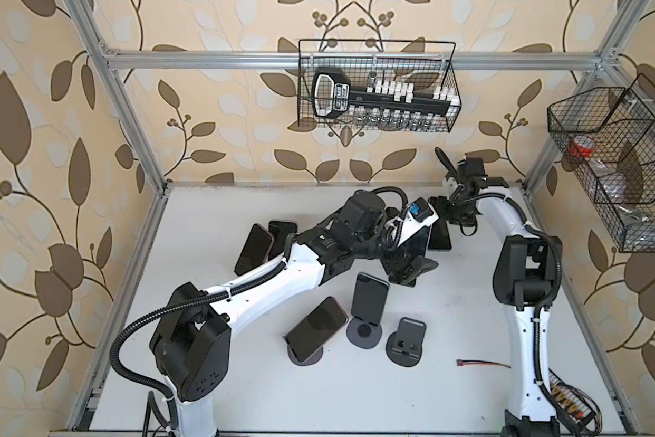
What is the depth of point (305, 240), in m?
0.609
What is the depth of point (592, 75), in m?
0.946
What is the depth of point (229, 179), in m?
1.259
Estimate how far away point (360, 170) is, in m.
1.231
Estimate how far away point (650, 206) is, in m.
0.764
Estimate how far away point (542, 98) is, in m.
1.024
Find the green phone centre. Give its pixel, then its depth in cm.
(373, 292), 79.4 cm
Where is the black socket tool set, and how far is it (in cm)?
(334, 96), 86.2 cm
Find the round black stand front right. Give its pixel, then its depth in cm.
(397, 347), 84.5 cm
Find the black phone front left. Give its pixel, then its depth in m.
(309, 334), 0.854 m
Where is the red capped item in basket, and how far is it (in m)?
(581, 145), 0.888 m
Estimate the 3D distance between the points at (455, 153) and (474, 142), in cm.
6.2
